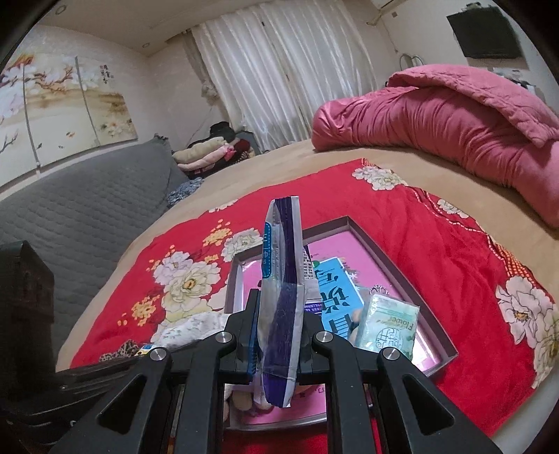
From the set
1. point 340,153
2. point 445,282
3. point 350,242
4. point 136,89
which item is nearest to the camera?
point 445,282

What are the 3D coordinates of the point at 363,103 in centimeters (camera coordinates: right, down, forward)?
(41.8, -64.9, 82.2)

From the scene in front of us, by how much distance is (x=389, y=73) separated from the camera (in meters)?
2.123

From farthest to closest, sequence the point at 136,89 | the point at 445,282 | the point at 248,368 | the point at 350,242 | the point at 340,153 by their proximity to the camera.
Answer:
the point at 136,89, the point at 340,153, the point at 350,242, the point at 445,282, the point at 248,368

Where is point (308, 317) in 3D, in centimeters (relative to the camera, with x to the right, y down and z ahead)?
(1.4, 3.3, 8.7)

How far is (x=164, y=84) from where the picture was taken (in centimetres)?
210.2

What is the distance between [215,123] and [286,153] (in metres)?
1.735

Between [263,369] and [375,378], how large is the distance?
0.042 metres

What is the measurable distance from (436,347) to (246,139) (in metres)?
2.705

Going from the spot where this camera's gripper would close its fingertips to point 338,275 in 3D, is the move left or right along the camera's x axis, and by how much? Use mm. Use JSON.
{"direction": "right", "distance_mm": 89}

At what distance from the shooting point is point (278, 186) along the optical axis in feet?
2.340

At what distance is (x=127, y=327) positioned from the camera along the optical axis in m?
0.356

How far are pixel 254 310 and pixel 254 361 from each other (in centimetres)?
2.9

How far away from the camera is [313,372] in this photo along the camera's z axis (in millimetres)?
61

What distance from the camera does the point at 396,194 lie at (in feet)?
1.379

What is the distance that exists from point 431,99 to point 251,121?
2403 mm

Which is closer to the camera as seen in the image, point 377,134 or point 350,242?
point 350,242

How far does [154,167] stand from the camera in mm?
1392

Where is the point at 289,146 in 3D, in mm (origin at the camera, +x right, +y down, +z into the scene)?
(108, -737, 1597)

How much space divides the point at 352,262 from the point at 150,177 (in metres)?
1.482

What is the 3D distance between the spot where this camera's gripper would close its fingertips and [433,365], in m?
0.175

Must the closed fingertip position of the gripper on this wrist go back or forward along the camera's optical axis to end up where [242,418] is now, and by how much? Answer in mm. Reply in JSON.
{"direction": "forward", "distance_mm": 31}

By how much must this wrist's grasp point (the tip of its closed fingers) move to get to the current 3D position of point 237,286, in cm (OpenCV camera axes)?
(-6.4, 4.0, 21.0)

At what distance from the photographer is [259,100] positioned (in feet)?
7.615

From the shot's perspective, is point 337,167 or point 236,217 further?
point 337,167

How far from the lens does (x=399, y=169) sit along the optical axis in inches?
21.72
